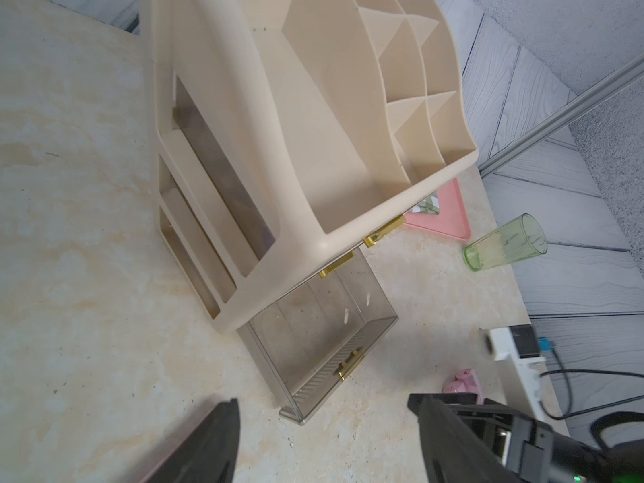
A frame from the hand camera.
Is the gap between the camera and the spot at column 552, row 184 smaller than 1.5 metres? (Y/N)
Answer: Y
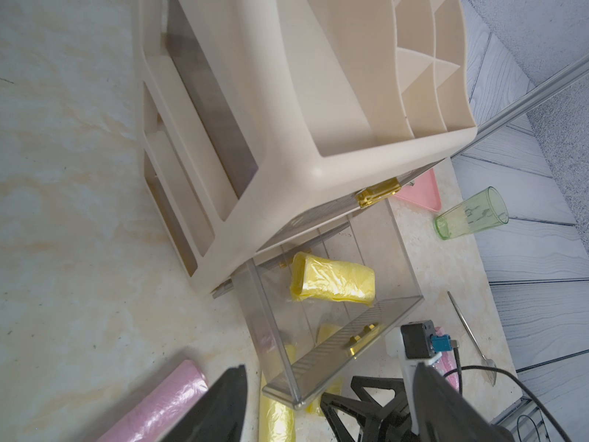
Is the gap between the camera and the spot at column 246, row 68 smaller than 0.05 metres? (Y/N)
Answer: N
